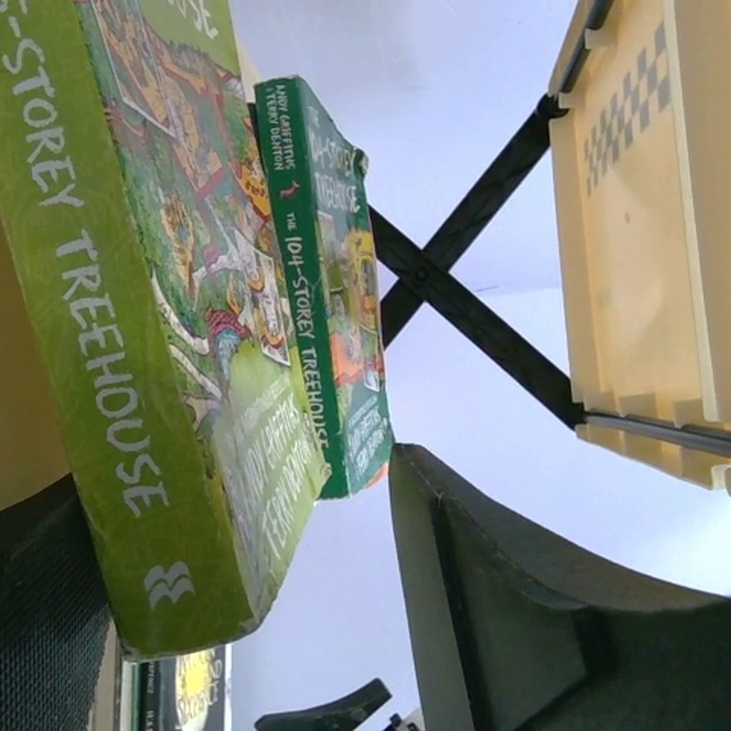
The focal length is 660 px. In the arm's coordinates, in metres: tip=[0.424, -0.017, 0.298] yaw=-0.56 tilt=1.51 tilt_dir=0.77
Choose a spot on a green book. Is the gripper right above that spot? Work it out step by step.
Green book: at (317, 166)
Going straight down, the gripper lands at: (262, 456)
Gap right in the picture ≈ 0.108 m
Gap up in the picture ≈ 0.184 m
Picture right, in the arm's axes = (cos(yaw), sin(yaw)) = (cos(-0.56), sin(-0.56)) = (0.847, -0.531)
Picture up, in the arm's axes = (-sin(yaw), cos(yaw)) = (0.531, 0.847)
Move = gap right × picture right + gap up × picture up = 0.108 × (0.847, -0.531) + 0.184 × (0.531, 0.847) = (0.189, 0.098) m
Goal = tip + move = (0.424, -0.017) + (0.189, 0.098) = (0.613, 0.081) m
Distance to move = √(0.189² + 0.098²) = 0.213 m
Lined up (within 0.02 m)? 0.213 ≥ 0.02, so no
